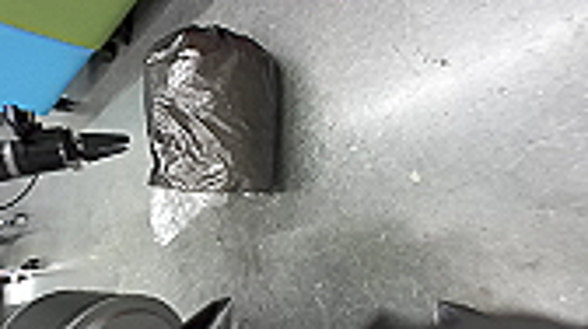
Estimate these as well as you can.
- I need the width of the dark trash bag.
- 22.8 cm
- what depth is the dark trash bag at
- 52.2 cm
